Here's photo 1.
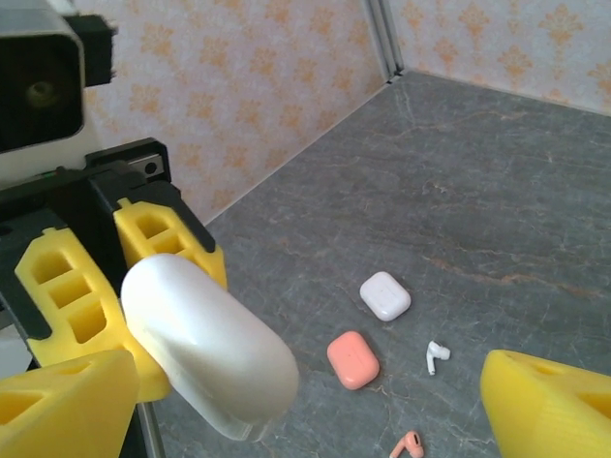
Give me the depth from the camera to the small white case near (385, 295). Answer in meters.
Roughly 0.435 meters.
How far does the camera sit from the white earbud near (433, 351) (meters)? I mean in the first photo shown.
0.381 meters from the camera.
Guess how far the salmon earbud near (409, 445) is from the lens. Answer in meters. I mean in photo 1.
Roughly 0.335 meters.
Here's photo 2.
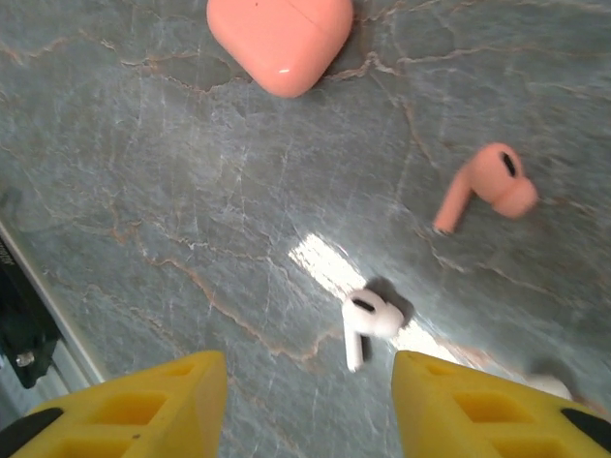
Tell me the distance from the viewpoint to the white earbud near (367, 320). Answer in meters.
Roughly 0.133 meters from the viewpoint.
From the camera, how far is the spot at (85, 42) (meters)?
It's 0.228 meters away.
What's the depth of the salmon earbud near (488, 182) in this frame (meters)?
0.108 meters or so.
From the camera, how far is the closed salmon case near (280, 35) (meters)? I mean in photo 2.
The camera is 0.133 meters from the closed salmon case near (280, 35).
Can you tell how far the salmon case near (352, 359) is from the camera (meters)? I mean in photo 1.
Roughly 0.403 meters.
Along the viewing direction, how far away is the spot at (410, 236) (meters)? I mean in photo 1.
Estimated at 0.499 meters.
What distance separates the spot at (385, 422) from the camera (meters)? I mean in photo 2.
About 0.146 meters.
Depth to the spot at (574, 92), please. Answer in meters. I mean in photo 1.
Close to 0.540 meters.
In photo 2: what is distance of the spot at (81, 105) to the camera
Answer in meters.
0.237 meters from the camera.
